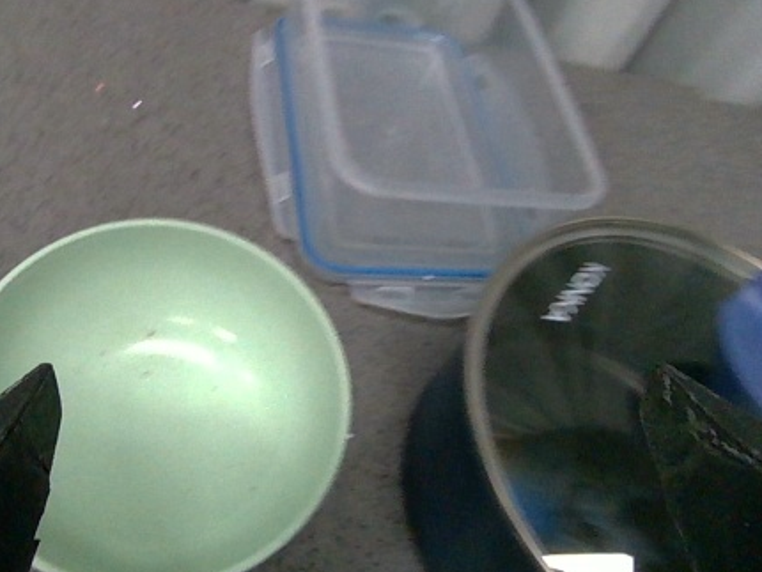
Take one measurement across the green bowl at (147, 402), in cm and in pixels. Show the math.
Real span ≈ 13.0 cm
Edge pixels: (52, 243), (260, 562)
Span in pixels = √((260 − 52)² + (562 − 243)²) = 381 px
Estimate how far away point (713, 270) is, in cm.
25.5
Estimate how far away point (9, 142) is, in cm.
36.7
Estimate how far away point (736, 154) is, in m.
0.482
